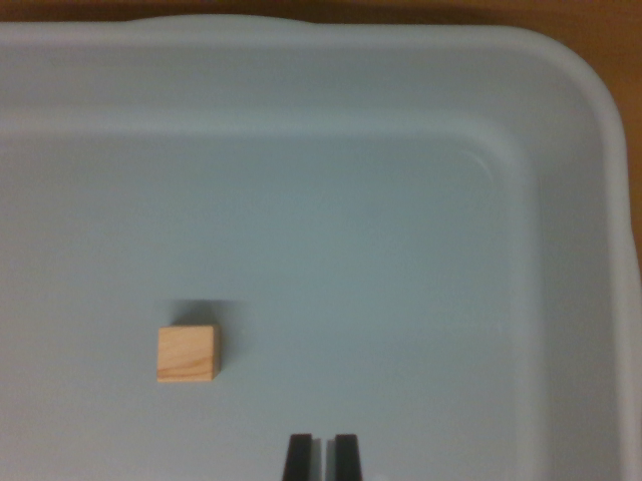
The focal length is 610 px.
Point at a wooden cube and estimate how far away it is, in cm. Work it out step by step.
Position in the image: (188, 353)
Edge pixels: (189, 325), (189, 381)
Span in the image = 381 - 325 = 56 px
Actual span ~ 4.5 cm
Distance = focal length * actual span / span in the image = 610 * 4.5 / 56 = 49.0 cm
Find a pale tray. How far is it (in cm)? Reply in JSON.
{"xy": [562, 80], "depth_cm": 47.6}
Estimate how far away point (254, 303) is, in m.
0.54
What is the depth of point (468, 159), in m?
0.56
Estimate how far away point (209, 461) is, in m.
0.53
